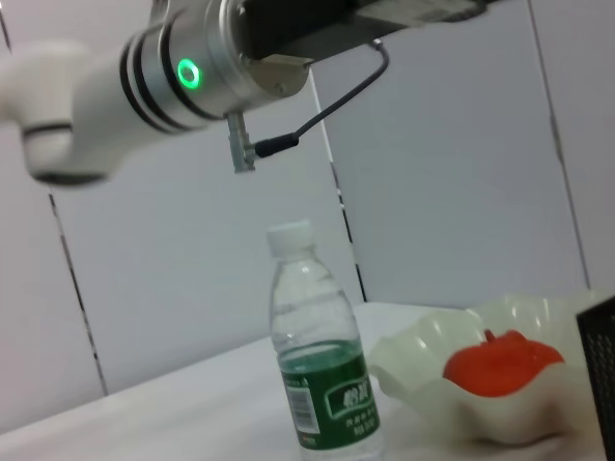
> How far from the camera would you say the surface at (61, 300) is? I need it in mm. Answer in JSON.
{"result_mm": 816}
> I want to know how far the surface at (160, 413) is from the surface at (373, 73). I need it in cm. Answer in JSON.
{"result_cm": 51.1}
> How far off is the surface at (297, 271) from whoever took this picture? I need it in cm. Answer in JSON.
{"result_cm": 42.5}
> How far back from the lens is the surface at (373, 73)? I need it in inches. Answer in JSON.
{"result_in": 33.6}
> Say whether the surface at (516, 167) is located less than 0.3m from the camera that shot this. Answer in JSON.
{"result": false}
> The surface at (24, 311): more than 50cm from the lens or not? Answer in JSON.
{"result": true}
